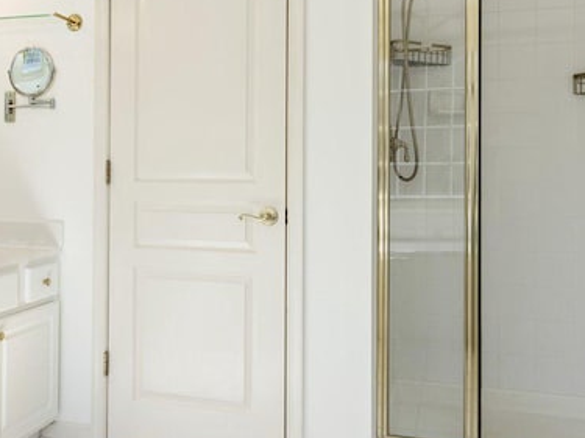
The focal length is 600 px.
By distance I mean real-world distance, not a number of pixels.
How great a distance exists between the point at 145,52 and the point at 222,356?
4.06ft

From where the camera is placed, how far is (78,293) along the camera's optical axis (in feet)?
8.11

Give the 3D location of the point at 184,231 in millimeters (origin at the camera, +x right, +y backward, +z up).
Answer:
(-426, -2351, -48)

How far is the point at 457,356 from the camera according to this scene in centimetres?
242

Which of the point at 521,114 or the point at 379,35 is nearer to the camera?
the point at 379,35

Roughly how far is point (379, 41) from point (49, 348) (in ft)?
5.85

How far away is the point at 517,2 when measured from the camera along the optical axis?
299cm

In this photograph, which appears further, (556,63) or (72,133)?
(556,63)

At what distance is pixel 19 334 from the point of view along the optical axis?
222cm

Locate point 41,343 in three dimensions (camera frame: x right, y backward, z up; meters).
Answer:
(-1.00, -2.35, -0.50)

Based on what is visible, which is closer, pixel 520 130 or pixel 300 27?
pixel 300 27

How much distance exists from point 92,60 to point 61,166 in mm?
462

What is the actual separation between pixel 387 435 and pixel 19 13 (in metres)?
2.29

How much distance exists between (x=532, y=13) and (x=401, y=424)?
2034 mm

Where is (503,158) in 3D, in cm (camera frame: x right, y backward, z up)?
(105, -310, 31)

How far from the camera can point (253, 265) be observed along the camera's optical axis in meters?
2.30

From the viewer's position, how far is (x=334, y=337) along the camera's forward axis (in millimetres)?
2253

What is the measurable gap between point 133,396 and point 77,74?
1348 mm

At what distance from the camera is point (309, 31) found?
2.20 m

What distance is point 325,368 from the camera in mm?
2265

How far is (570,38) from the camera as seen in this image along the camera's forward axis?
9.79 feet
